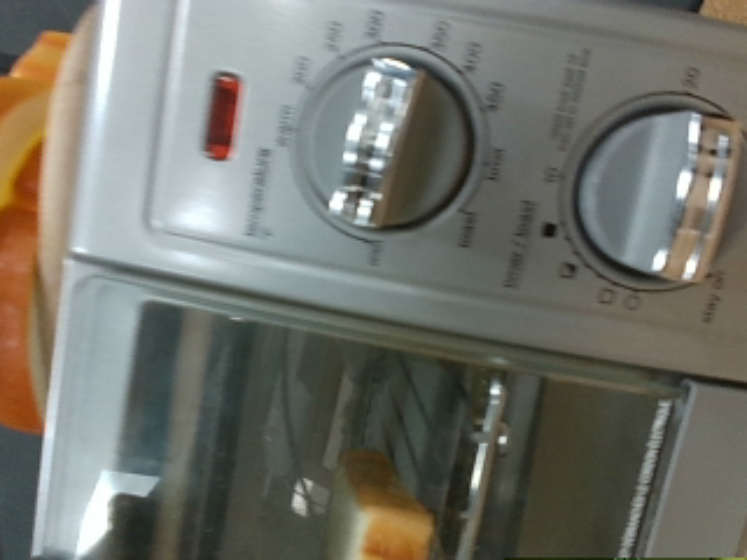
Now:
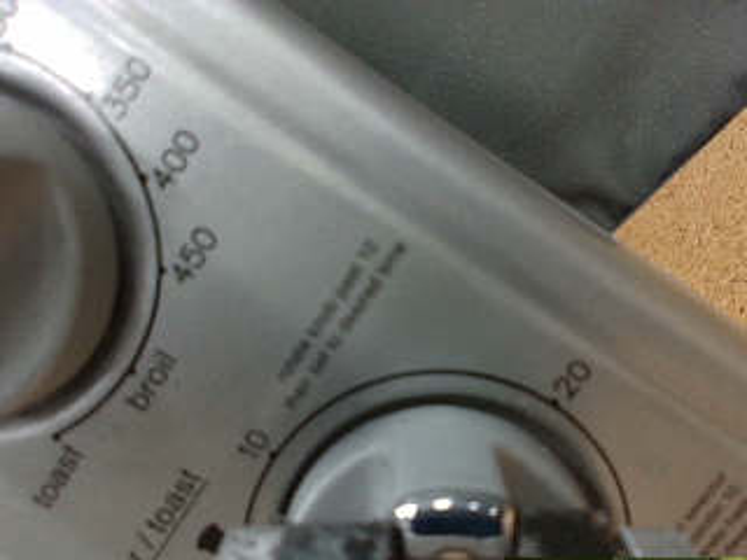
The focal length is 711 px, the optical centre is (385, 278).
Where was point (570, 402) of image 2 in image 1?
[695, 88]
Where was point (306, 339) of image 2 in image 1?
[558, 113]
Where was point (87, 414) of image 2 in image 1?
[471, 192]
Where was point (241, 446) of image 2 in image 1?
[545, 178]
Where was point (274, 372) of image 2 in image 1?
[548, 136]
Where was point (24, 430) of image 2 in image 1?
[445, 212]
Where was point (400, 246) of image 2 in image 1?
[586, 50]
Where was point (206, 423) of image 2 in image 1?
[526, 174]
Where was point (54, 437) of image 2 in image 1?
[459, 210]
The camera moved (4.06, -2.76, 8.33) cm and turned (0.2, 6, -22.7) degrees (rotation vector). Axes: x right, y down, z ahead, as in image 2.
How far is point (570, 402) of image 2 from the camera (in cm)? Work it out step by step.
Same point in image 1: (695, 88)
Lens distortion: small
Without the rotation = (695, 88) rotated by (-0.2, -6, 22.7) degrees = (657, 213)
Parallax in y = 213 - 402 = -189 px
Pixels from centre = 213 - 278 = -65 px
Depth = (focal length * move down - pixels from centre * move ahead) / parallax = (711 * (-2.76) - (-65) * 8.33) / (-189) = (-1962.36 - (-541.45)) / (-189) = -1420.91 / (-189) = 7.5 cm
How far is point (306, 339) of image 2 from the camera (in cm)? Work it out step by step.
Same point in image 1: (558, 113)
Lens distortion: small
Without the rotation = (558, 113) rotated by (-0.2, -6, 22.7) degrees = (531, 183)
Parallax in x = 531 - 306 = 225 px
Pixels from centre = 531 - 385 = 146 px
Depth = (focal length * move right - pixels from centre * move ahead) / parallax = (711 * 4.06 - 146 * 8.33) / 225 = (2886.66 - 1216.18) / 225 = 1670.48 / 225 = 7.4 cm
